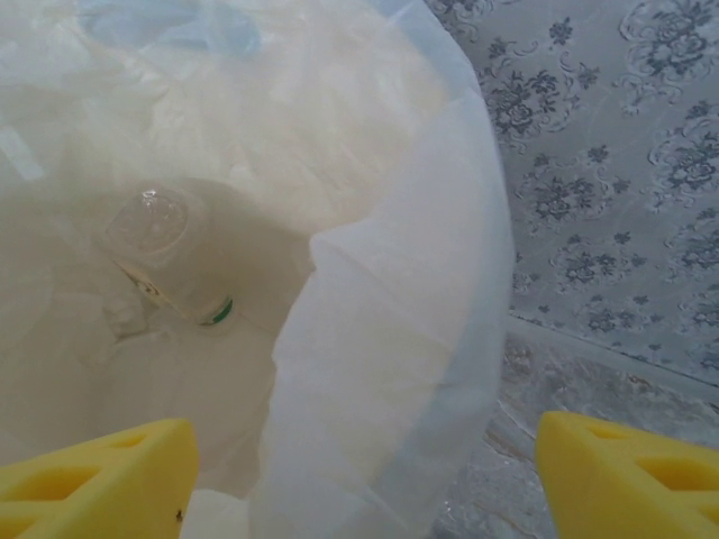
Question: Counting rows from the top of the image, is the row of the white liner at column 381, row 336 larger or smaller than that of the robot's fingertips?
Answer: Smaller.

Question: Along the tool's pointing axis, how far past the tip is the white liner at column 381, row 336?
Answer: Around 0.8 inches.

